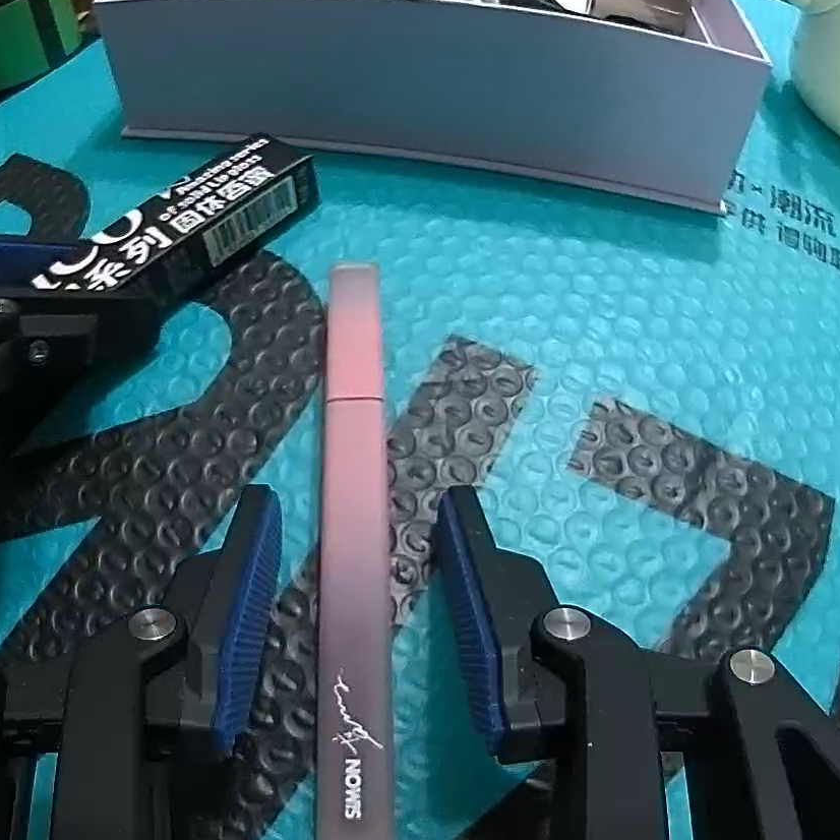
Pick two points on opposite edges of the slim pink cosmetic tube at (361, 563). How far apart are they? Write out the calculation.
Actual size ≈ 1.4 cm
Endpoints: (318, 563), (391, 563)
Size in the image = 391 - 318 = 73 px
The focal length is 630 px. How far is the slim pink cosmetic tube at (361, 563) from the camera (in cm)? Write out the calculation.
Distance from the camera = focal length * actual size / size in the image = 630 * 1.4 / 73 = 12.1 cm
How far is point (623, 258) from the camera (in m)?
0.17
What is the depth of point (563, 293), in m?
0.16
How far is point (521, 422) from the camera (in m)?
0.14
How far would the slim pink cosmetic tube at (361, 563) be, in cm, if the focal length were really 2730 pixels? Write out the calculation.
Distance from the camera = focal length * actual size / size in the image = 2730 * 1.4 / 73 = 52.4 cm
